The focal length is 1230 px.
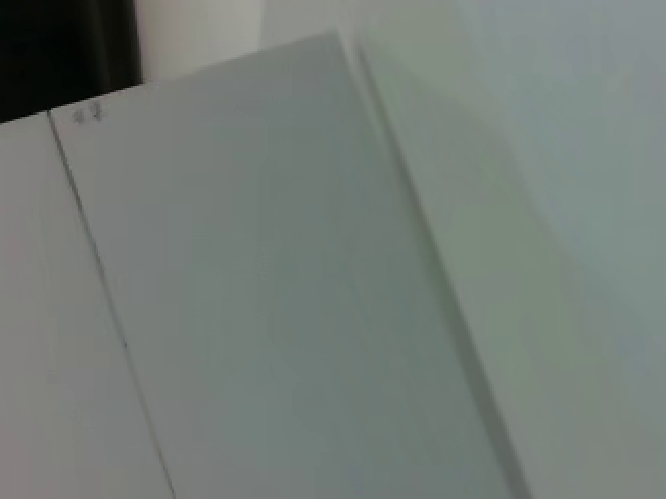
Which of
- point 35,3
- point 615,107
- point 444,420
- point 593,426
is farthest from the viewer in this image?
point 35,3

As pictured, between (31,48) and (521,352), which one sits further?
(31,48)

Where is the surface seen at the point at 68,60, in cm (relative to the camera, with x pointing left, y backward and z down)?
(88.3, -436.2, -63.4)

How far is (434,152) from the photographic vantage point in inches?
55.65

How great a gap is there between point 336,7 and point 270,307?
40.2 centimetres

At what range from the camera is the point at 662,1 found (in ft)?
2.50

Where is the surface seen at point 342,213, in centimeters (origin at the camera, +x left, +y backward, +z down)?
(-1.1, -154.0, -4.4)

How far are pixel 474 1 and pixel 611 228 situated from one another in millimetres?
243

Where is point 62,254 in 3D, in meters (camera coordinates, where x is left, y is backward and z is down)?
(0.323, -1.540, 0.007)

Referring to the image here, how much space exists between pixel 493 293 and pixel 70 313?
0.52 m

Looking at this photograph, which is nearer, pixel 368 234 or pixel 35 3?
pixel 368 234

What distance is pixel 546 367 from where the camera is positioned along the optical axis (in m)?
1.25

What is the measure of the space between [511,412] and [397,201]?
0.31 meters

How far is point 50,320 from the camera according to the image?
1.52m

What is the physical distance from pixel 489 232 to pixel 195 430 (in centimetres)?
43.8

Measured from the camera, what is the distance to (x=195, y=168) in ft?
5.13

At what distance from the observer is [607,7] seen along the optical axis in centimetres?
82.7

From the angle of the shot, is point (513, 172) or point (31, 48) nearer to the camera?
point (513, 172)

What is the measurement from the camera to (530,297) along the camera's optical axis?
123.5cm

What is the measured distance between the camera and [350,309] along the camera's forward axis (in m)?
1.51

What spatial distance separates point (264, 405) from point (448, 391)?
8.64 inches

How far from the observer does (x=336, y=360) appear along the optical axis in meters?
1.49

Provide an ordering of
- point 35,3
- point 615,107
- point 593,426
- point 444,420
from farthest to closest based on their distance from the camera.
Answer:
point 35,3
point 444,420
point 593,426
point 615,107
